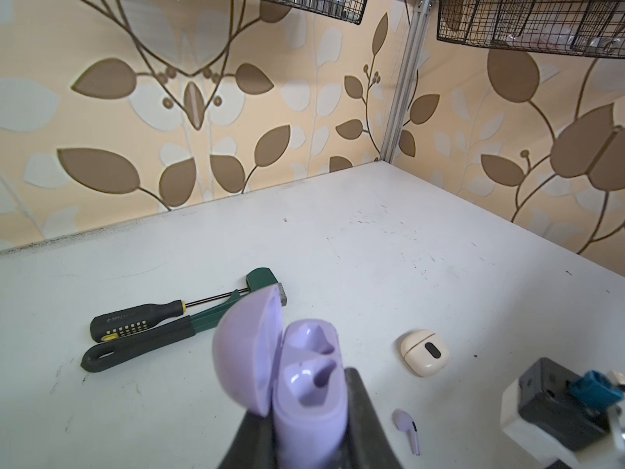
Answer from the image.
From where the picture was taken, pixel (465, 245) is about 50.7 cm away.
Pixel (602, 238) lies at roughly 53.5 cm from the camera.
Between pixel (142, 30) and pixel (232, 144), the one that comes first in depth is pixel (142, 30).
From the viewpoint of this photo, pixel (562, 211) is 57.5 cm away.
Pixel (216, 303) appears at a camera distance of 34.7 cm.
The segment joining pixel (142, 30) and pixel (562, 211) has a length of 85.6 cm.
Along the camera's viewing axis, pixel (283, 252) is 44.0 cm out.
